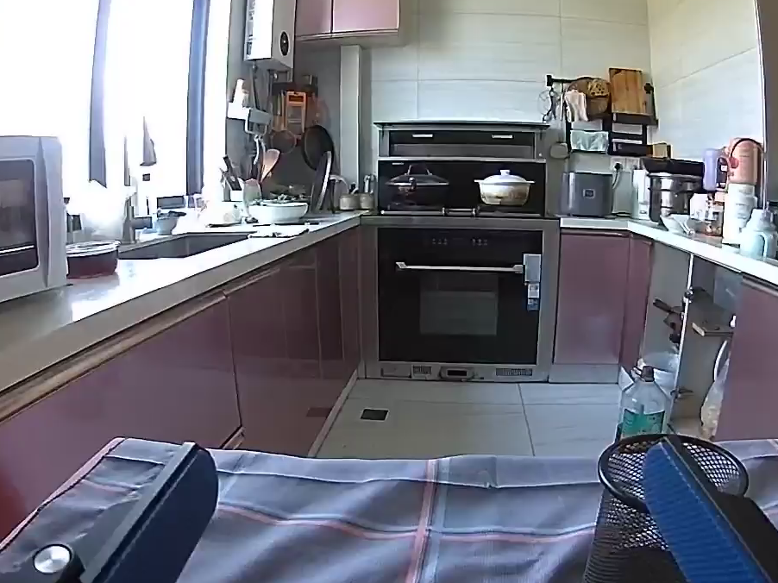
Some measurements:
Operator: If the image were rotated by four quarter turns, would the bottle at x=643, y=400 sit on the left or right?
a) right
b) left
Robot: a
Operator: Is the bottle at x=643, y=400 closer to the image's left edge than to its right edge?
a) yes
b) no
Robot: b
